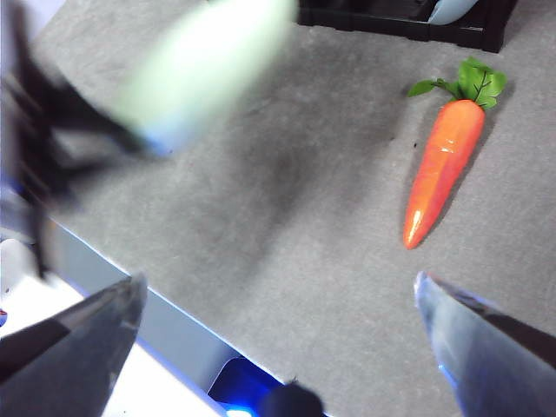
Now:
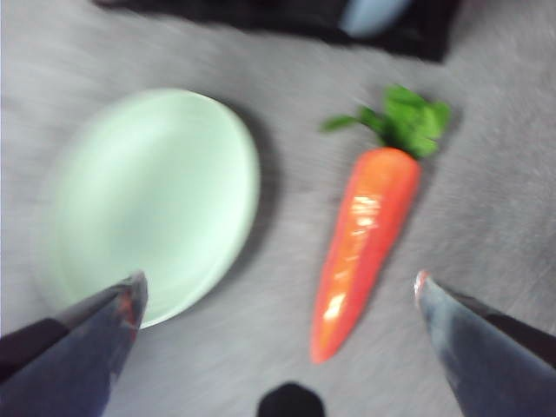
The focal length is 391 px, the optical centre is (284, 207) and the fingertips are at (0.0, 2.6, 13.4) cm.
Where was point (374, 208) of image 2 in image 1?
[452, 139]
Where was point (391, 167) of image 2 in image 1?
[464, 112]
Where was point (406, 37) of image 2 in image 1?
[473, 30]
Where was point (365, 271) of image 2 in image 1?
[443, 184]
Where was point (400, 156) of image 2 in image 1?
[471, 105]
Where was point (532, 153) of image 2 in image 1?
out of view
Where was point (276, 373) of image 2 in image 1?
[374, 259]
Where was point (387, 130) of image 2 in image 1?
[459, 89]
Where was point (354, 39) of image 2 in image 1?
[432, 34]
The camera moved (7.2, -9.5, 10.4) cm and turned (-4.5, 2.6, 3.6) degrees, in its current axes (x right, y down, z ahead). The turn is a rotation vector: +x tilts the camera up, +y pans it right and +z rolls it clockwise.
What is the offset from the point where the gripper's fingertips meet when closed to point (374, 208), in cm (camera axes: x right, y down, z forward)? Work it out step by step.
Same point in image 1: (452, 139)
Lens distortion: small
Corrected for the turn = (452, 139) rotated by (4.5, -2.6, -3.6) degrees = (429, 98)
Disparity in y = 98 - 208 = -110 px
Pixels from centre = 98 - 207 = -109 px
Depth = (focal length × move down - pixels from centre × move ahead) / disparity = (391 × (-9.5) - (-109) × 10.4) / (-110) = (-3714.5 - (-1133.6)) / (-110) = -2580.9 / (-110) = 23.5 cm
Right of the camera = (x - centre x) × depth / focal length = (374 - 284) × 23.5 / 391 = 5.4 cm
Down from the camera = (y - centre y) × depth / focal length = (208 - 207) × 23.5 / 391 = 0.1 cm
From the fingertips = (right, down, depth) - fingertips = (5.4, 0.1, 23.5) - (0.0, 2.6, 13.4) = (5.4, -2.5, 10.1) cm
Between the fingers? no
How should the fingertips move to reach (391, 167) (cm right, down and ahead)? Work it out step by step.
Same point in image 1: (464, 112)
Lens distortion: small
Corrected for the turn = (464, 112) rotated by (4.5, -2.6, -3.6) degrees = (440, 70)
Disparity in y = 70 - 167 = -97 px
Pixels from centre = 70 - 207 = -137 px
Depth = (focal length × move down - pixels from centre × move ahead) / disparity = (391 × (-9.5) - (-137) × 10.4) / (-97) = (-3714.5 - (-1424.8)) / (-97) = -2289.7 / (-97) = 23.6 cm
Right of the camera = (x - centre x) × depth / focal length = (391 - 284) × 23.6 / 391 = 6.5 cm
Down from the camera = (y - centre y) × depth / focal length = (167 - 207) × 23.6 / 391 = -2.4 cm
From the fingertips = (right, down, depth) - fingertips = (6.5, -2.4, 23.6) - (0.0, 2.6, 13.4) = (6.5, -5.0, 10.2) cm
Between the fingers? no
